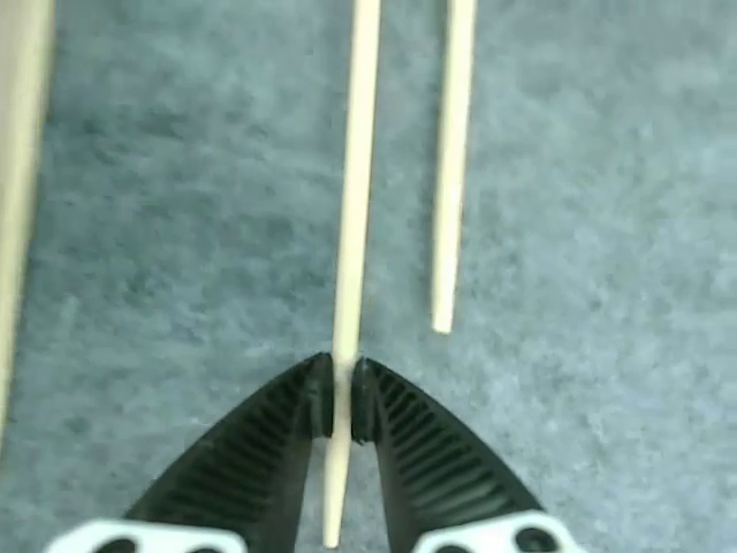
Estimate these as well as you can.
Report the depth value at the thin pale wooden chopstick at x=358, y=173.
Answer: 136 mm
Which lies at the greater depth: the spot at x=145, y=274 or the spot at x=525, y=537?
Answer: the spot at x=145, y=274
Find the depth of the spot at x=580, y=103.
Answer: 135 mm
